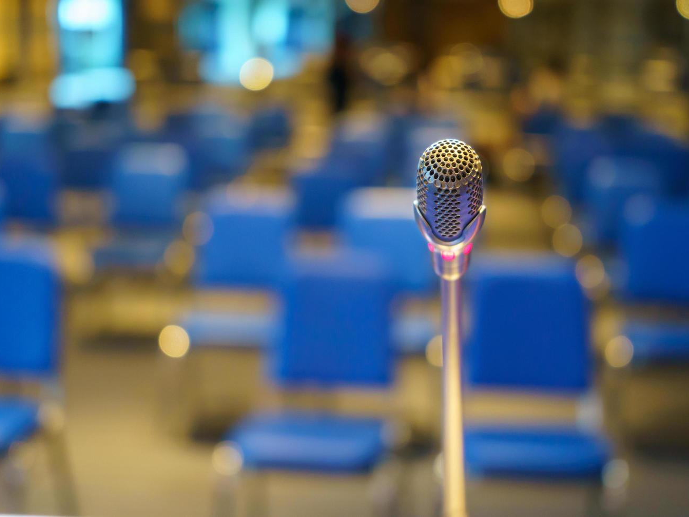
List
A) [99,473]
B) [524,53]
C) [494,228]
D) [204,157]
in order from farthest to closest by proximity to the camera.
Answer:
[524,53] > [494,228] > [204,157] > [99,473]

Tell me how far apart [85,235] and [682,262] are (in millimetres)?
4704

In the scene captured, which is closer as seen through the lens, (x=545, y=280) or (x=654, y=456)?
(x=545, y=280)

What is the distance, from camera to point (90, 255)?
578cm

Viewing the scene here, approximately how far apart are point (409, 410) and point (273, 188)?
467 cm

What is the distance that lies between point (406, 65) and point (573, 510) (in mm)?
17871

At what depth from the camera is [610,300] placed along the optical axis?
7014 mm

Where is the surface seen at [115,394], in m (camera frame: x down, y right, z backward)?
(0.70, -1.19, -5.20)

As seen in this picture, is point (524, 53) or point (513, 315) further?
point (524, 53)

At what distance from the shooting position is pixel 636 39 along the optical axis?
12.8 m

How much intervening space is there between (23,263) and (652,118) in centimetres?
966

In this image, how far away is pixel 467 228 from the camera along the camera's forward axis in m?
1.03

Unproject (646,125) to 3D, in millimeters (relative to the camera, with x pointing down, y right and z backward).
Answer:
(-1316, 2986, -9954)

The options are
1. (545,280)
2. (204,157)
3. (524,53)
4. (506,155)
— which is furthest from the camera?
(524,53)

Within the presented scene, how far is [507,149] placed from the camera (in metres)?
13.6

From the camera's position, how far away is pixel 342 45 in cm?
1320

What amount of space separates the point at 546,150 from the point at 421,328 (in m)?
7.01

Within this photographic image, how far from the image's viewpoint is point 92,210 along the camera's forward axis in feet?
24.7

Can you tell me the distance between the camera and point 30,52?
34.4ft

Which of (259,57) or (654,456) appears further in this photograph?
(259,57)

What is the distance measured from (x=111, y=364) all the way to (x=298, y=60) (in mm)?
12652

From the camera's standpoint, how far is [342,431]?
3447 millimetres

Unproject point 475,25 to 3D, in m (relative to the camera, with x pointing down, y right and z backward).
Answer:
(-5.44, 3.05, -23.47)
